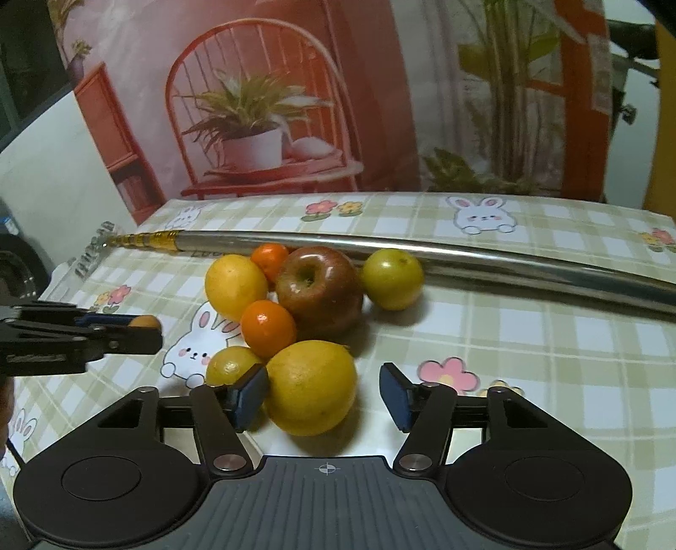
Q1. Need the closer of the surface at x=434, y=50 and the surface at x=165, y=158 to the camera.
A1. The surface at x=434, y=50

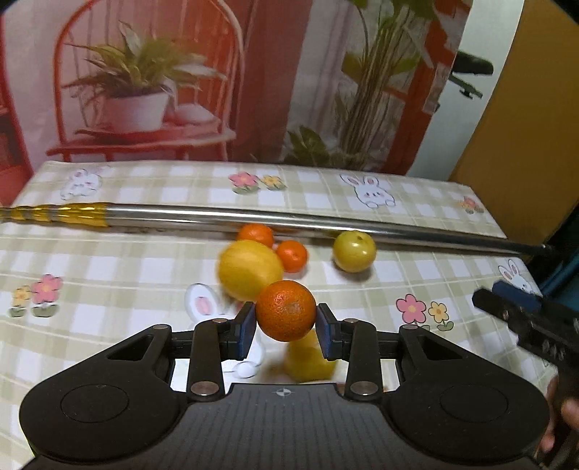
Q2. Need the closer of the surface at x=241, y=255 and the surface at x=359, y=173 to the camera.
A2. The surface at x=241, y=255

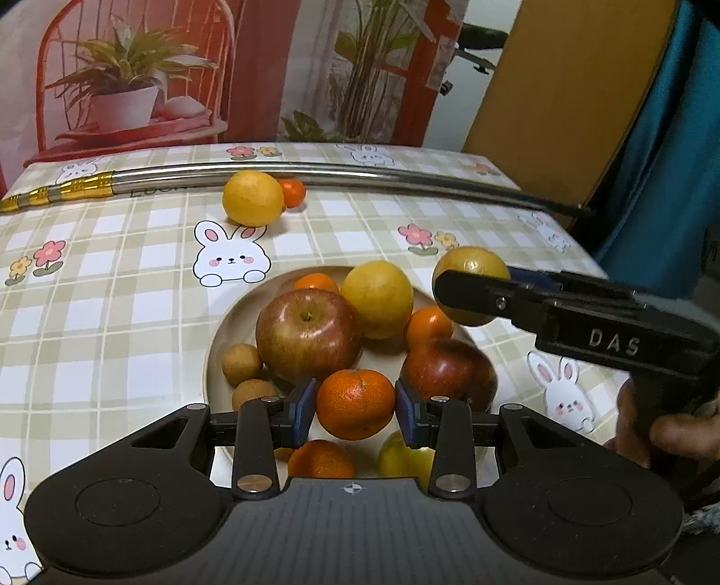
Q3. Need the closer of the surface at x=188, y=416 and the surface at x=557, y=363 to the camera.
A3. The surface at x=188, y=416

